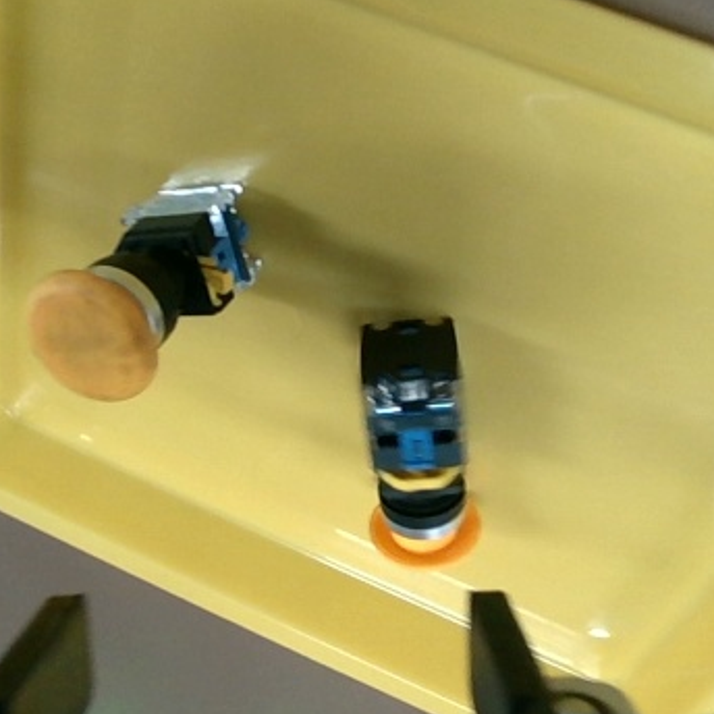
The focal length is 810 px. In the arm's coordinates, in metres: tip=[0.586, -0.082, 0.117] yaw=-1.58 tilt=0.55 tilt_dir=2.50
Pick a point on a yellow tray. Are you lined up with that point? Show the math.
Yellow tray: at (702, 260)
Going straight down, the gripper lands at: (389, 387)
Error right in the image ≈ 0.079 m
Error up in the image ≈ 0.037 m
Image right, in the arm's axes = (cos(yaw), sin(yaw)) = (cos(-1.58), sin(-1.58)) = (-0.009, -1.000)
Image up, in the arm's axes = (-sin(yaw), cos(yaw)) = (1.000, -0.009)
Move = error right × image right + error up × image up = 0.079 × (-0.009, -1.000) + 0.037 × (1.000, -0.009) = (0.036, -0.079) m
New position = tip + move = (0.586, -0.082) + (0.036, -0.079) = (0.622, -0.161) m
Length of the move = √(0.036² + (-0.079)²) = 0.087 m
Lined up (within 0.02 m)? 0.087 ≥ 0.02, so no
